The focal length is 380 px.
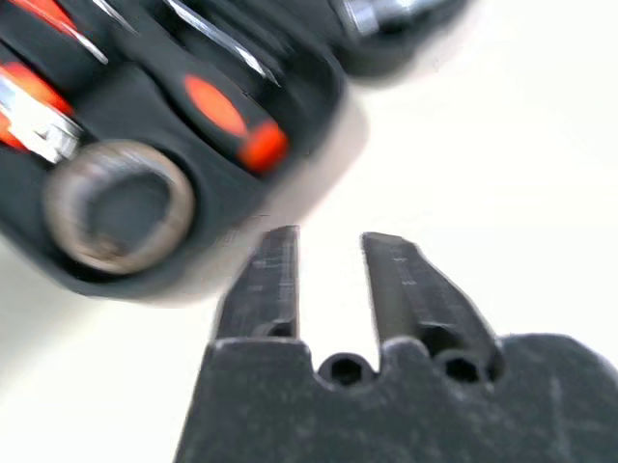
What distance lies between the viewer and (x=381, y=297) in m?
0.082

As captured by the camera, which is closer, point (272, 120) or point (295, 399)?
point (295, 399)

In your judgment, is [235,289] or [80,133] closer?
[235,289]

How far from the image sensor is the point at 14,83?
0.513 feet

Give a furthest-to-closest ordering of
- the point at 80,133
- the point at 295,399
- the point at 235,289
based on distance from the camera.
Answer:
1. the point at 80,133
2. the point at 235,289
3. the point at 295,399

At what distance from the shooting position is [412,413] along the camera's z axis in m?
0.049

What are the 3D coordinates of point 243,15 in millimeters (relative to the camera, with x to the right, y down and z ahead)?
(-28, -99, 175)

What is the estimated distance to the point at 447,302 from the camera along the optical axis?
0.078 m

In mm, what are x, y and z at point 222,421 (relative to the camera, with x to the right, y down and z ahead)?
(-10, 24, 49)

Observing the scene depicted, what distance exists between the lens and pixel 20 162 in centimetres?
15.1

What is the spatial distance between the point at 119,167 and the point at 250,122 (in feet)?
0.179

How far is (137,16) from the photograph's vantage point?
0.565 ft

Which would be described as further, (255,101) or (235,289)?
(255,101)

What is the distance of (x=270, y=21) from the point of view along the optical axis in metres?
0.170

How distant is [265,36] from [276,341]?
155 millimetres

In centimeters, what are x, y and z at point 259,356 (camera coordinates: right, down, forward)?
(-0.7, 1.9, 5.9)

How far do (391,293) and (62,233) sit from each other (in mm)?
125

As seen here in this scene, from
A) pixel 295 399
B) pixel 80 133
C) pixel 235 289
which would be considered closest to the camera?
pixel 295 399

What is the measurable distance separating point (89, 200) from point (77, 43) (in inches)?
3.02

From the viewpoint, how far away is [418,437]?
46 millimetres

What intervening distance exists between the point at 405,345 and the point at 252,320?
29 mm

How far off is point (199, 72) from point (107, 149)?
0.161 ft

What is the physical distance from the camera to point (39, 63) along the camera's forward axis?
0.165m
